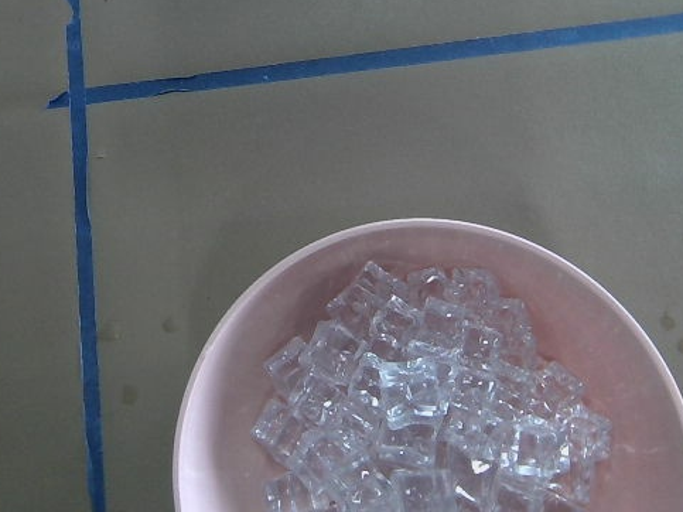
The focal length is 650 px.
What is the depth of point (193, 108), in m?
0.383
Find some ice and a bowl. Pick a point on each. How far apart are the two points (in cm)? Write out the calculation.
Ice: at (283, 367), depth ≈ 32.6 cm
Bowl: at (586, 331), depth ≈ 28.1 cm
Offset in the image plane ≈ 13.3 cm
Depth offset = 32.6 - 28.1 = 4.5 cm
Distance = sqrt(offset in the image plane^2 + depth offset^2) = sqrt(13.3^2 + 4.5^2) = 14.0 cm
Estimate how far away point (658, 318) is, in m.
0.341
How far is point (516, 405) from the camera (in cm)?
30.2
